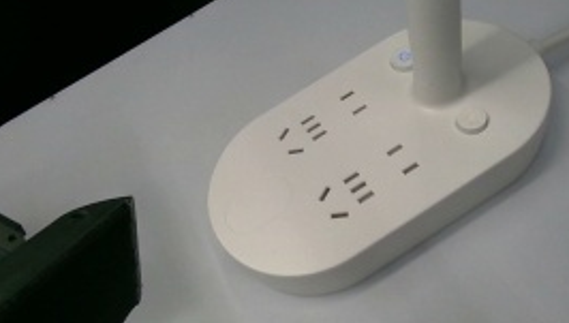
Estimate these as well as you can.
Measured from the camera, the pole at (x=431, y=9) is 18 cm away.
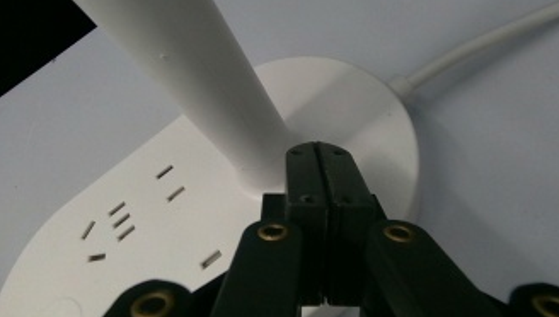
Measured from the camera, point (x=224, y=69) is 9 cm away.
